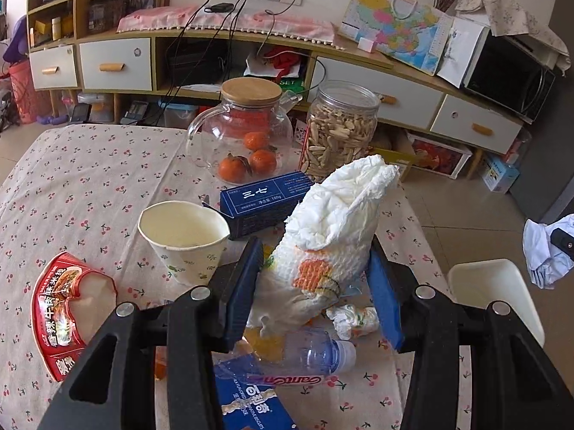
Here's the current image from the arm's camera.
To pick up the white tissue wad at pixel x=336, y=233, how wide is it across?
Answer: ~0.038 meters
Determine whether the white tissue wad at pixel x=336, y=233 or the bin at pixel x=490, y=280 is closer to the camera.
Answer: the white tissue wad
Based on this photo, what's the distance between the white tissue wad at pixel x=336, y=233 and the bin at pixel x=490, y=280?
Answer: ~0.552 meters
